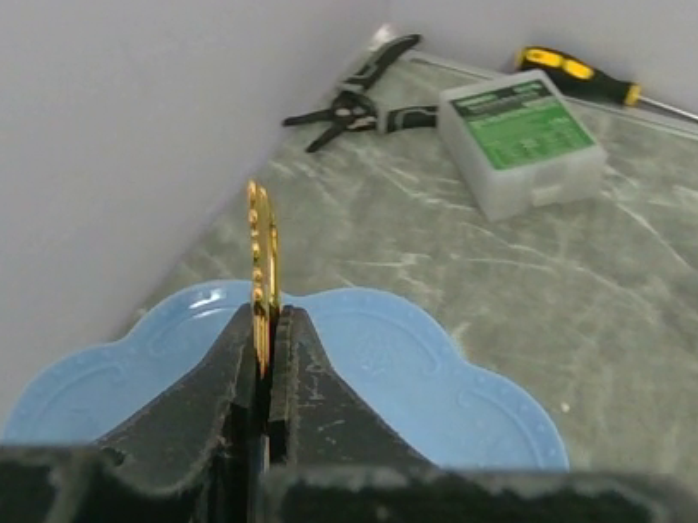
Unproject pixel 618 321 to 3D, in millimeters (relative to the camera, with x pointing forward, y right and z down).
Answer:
(476, 168, 37)

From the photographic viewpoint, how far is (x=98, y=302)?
466 mm

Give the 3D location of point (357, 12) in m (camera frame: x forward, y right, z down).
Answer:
(0.649, 0.007, -0.220)

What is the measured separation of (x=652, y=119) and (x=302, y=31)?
0.938 ft

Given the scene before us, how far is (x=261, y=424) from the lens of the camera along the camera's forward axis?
8.9 centimetres

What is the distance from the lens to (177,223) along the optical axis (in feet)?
1.684

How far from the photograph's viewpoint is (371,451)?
79mm

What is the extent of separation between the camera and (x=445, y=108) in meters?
0.561

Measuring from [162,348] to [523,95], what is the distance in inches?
16.10

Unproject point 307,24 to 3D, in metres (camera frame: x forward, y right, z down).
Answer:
(0.583, -0.033, -0.189)

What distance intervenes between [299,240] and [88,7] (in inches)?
8.53

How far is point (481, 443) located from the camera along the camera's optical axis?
0.208 m

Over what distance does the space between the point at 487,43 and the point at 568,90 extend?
0.293ft

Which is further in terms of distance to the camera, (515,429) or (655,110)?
(655,110)

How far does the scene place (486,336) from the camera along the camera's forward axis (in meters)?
0.472

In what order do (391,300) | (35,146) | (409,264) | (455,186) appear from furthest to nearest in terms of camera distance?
(455,186) → (409,264) → (35,146) → (391,300)

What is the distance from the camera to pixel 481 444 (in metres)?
0.208

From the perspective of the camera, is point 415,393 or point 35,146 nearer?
point 415,393

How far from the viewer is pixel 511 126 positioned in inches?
21.04

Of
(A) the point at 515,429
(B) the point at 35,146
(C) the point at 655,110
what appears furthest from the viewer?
(C) the point at 655,110

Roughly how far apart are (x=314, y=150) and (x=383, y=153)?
5.4cm

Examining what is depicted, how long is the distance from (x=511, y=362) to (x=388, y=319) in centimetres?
25.3
